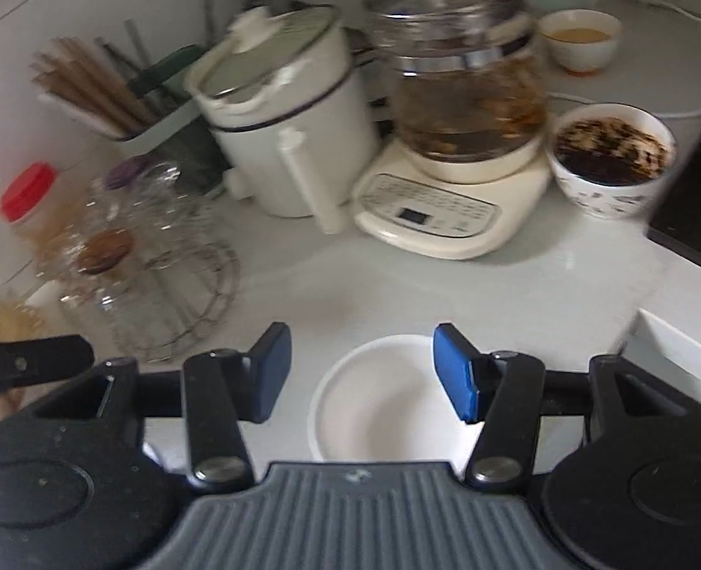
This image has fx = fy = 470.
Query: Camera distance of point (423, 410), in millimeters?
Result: Around 338mm.
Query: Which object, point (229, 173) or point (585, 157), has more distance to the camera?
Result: Point (229, 173) lies farther out.
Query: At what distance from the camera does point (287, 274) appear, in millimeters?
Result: Looks like 466mm.
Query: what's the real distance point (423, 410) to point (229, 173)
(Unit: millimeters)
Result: approx 348mm
